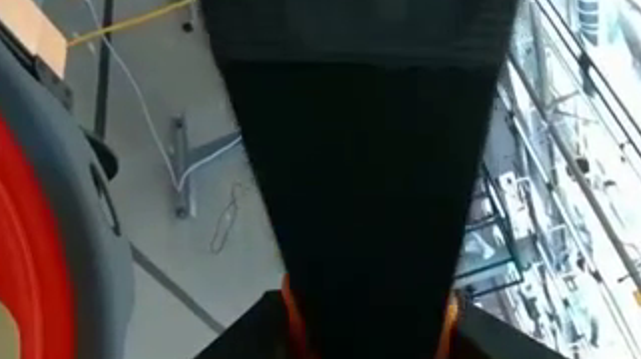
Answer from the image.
Tell me the distance from the camera to the surface at <556, 320>. Report lengths in feet. Answer in a sentence.

I'd estimate 15.9 ft.

How much more depth does the surface at <186, 194> have than the surface at <72, 50>, in feet? Tell me briefly.

Looks like 1.8 ft.

If I'm looking through this camera, how far away is the surface at <578, 274>, in feet? Answer in a sentence.

The camera is 15.5 ft from the surface at <578, 274>.

